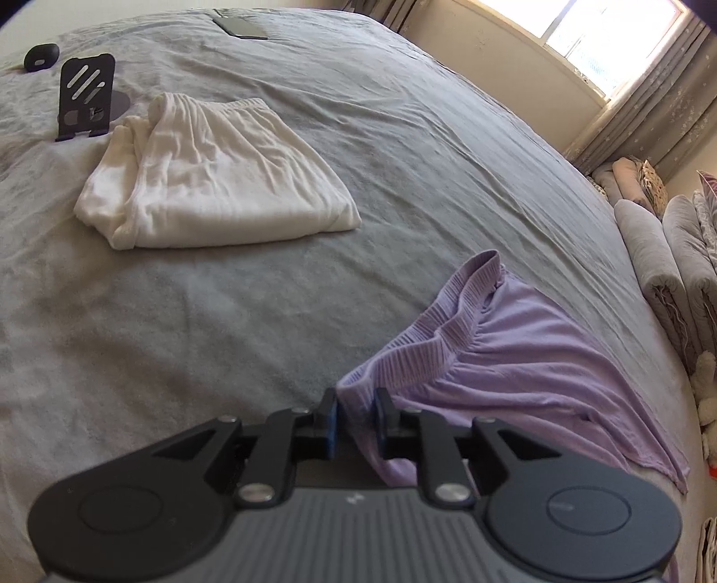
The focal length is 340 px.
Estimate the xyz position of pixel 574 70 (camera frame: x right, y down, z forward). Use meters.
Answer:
(1.567, -1.741, 1.493)

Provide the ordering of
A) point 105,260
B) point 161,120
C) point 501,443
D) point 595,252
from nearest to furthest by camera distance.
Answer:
1. point 501,443
2. point 105,260
3. point 161,120
4. point 595,252

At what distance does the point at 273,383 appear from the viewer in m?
0.16

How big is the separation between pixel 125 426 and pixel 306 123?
34.6 cm

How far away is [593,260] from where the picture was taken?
540 mm

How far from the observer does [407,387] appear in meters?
0.18

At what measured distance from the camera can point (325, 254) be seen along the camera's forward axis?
8.91 inches

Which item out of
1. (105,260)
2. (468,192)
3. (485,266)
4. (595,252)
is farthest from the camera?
(595,252)

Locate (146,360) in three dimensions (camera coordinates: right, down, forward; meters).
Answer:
(-0.098, 0.021, 0.135)

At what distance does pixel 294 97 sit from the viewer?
0.34 metres

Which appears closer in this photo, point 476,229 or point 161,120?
point 161,120

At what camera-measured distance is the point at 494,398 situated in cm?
20.1

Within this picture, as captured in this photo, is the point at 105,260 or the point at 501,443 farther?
the point at 105,260

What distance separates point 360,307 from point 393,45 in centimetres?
124.2

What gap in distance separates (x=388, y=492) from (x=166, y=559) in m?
0.04

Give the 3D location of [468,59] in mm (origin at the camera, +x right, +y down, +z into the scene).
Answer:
(809, -1818, 1764)

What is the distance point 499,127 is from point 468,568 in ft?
3.33

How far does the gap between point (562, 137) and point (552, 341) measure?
2.42 meters

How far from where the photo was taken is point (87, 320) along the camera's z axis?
129 mm

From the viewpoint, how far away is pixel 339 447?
15.2 centimetres

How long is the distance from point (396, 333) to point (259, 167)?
16.1 centimetres

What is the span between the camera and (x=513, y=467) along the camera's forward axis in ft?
0.21

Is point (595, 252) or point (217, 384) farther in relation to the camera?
point (595, 252)
